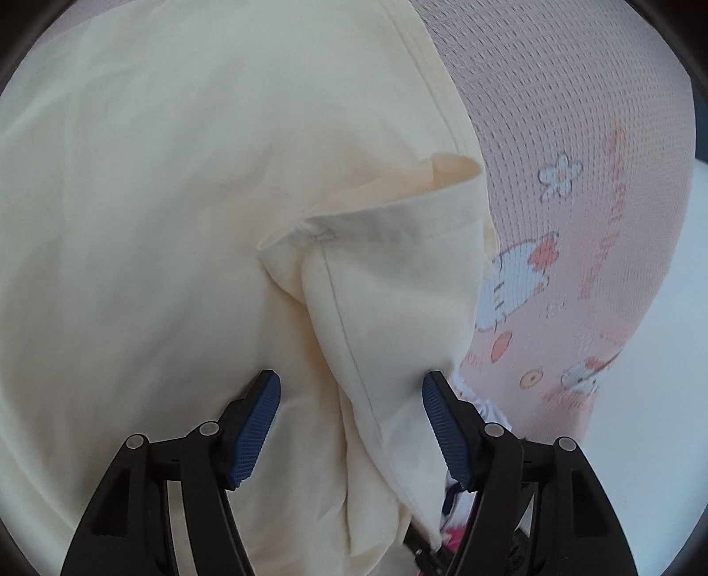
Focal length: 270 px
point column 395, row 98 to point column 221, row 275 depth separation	23 millimeters
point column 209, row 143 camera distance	80 millimeters
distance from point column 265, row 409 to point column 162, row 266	66 millimeters
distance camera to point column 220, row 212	90 millimeters
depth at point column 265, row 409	94 millimeters
